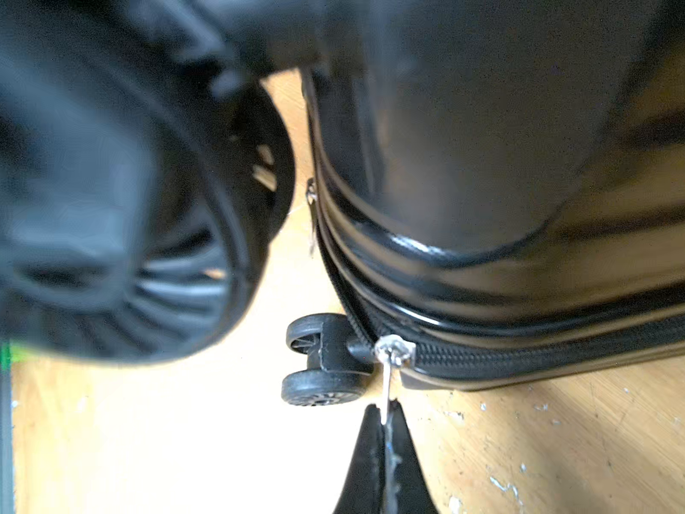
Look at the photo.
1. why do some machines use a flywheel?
a flywheel stores rotational energy and helps keep the machine's speed steady.
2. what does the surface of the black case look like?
it's shiny and smooth, with raised ridges curving around it.
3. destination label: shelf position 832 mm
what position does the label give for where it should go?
832 mm
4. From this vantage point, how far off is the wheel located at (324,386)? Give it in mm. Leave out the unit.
154
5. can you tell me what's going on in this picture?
a gripper is reaching toward a zipper on a glossy black suitcase that's sitting on a wood-look floor, with a blurry black round object on the left.
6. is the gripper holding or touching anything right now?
yes, its dark jaws look to be gripping the silver pull tab of a zipper.
